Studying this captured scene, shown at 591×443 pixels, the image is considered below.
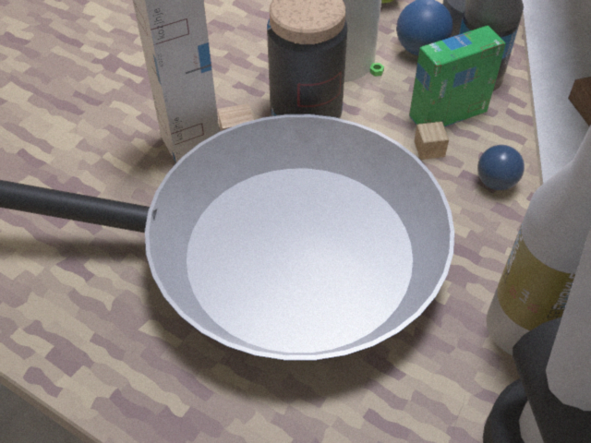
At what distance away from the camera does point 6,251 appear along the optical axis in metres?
0.614

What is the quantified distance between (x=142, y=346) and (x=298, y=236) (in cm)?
15.6

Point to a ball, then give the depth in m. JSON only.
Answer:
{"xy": [423, 25], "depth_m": 0.723}

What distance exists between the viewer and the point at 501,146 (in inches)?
24.96

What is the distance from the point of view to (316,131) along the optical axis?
651 millimetres

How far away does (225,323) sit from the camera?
566mm

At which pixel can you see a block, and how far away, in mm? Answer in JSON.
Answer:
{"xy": [431, 140], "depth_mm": 658}

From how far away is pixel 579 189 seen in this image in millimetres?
425

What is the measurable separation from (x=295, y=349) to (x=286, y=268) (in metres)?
0.074

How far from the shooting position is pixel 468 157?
2.224 ft

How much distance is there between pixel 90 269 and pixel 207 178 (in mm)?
124

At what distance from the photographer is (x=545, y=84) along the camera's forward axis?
2.379ft

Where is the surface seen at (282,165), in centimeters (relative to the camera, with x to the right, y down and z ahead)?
(-1.2, -5.0, 66.3)

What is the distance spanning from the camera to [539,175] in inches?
26.02

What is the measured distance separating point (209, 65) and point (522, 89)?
324 mm

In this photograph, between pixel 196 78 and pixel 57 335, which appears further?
pixel 196 78

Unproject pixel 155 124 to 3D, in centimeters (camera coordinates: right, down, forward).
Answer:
(-13.4, -9.3, 70.6)

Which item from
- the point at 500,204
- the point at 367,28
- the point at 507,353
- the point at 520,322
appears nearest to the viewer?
the point at 520,322

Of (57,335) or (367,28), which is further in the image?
(367,28)
